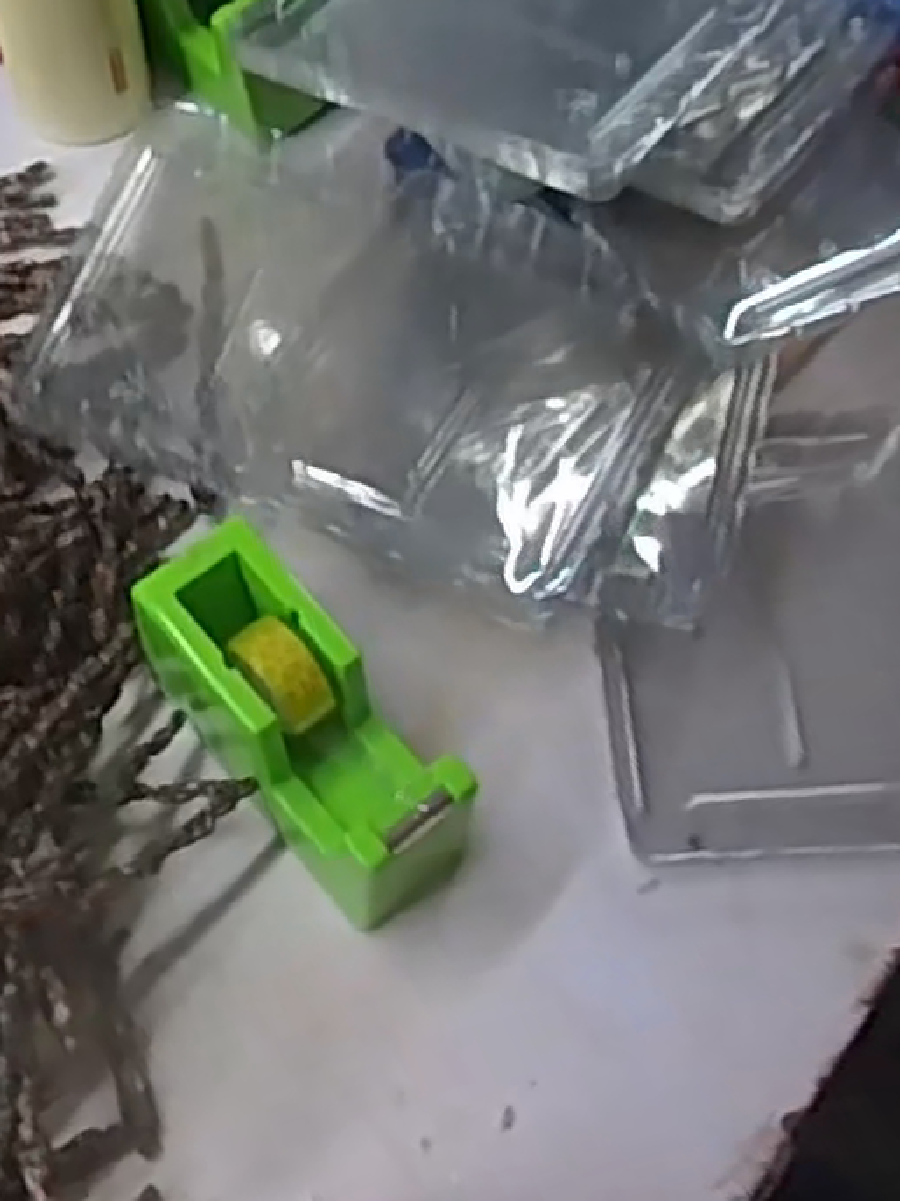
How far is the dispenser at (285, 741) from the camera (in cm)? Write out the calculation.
Opposite edges: (172, 556), (441, 884)
Physical size ≈ 14.8 cm
Size in the image = √((441 − 172)² + (884 − 556)²) = 424 px
Focal length ≈ 1350 px
Distance = focal length × physical size ÷ size in the image = 1350 × 14.8 ÷ 424 = 47.1 cm
